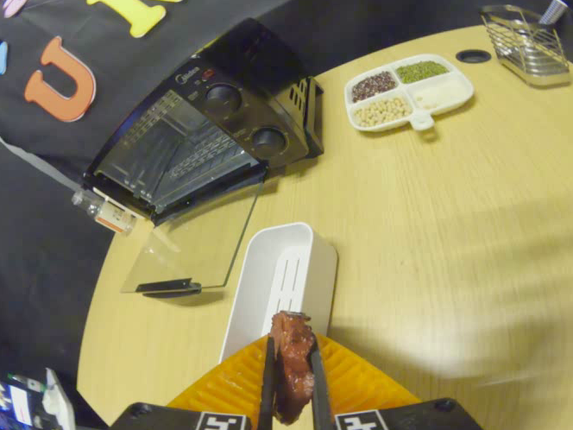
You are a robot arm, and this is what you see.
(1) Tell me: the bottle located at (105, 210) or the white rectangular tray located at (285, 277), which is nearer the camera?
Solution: Pretty sure it's the white rectangular tray.
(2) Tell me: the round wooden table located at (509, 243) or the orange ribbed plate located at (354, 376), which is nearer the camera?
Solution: Pretty sure it's the orange ribbed plate.
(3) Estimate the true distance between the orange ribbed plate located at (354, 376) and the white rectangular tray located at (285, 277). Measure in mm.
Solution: It comes to 158 millimeters.
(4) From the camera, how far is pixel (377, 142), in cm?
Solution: Approximately 30.1 centimeters.
